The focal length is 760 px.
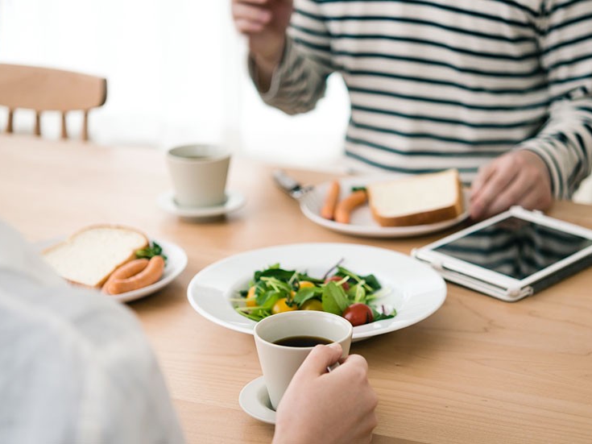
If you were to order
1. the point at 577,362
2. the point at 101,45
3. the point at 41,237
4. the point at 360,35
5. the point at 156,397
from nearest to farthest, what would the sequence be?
the point at 156,397 → the point at 577,362 → the point at 41,237 → the point at 360,35 → the point at 101,45

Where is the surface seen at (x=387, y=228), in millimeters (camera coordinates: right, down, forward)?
(133, 9, 1115)

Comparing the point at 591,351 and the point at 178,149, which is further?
the point at 178,149

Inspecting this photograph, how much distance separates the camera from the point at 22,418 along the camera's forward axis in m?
0.34

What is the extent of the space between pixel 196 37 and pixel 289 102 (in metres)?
1.54

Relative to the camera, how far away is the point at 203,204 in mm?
1205

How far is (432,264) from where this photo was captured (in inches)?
39.4

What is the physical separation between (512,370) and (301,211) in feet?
1.78

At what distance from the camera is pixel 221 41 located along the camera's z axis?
3.00m

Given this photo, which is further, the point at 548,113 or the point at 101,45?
the point at 101,45

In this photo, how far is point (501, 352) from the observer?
2.63 feet

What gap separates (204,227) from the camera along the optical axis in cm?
118

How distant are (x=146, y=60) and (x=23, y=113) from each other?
0.81 m

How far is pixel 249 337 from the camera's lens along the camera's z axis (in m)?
0.86

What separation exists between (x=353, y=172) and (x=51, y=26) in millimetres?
2034

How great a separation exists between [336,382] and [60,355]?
0.33 m

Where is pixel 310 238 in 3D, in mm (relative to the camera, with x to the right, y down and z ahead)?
(22, 25, 1127)

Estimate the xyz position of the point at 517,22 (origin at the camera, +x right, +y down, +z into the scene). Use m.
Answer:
(0.43, -0.39, 1.48)

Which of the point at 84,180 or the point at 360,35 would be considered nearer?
the point at 84,180

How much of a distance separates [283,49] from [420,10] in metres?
0.30

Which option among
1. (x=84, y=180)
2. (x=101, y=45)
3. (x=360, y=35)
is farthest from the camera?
(x=101, y=45)

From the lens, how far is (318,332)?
72 cm

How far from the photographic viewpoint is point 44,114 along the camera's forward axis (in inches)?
136
